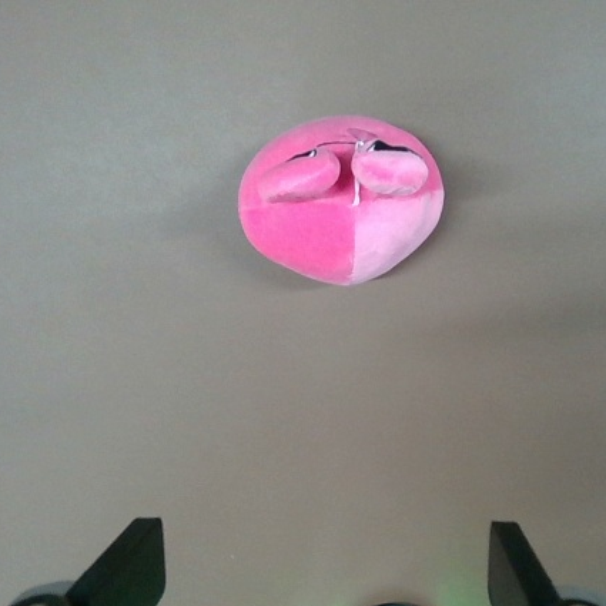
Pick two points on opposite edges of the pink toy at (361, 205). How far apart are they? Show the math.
True span ≈ 16.3 cm
Edge pixels: (254, 158), (427, 235)
Span in the image = √((427 - 254)² + (235 - 158)²) = 189 px
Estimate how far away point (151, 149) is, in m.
0.559
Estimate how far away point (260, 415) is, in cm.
63.3
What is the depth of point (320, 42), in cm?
53.5
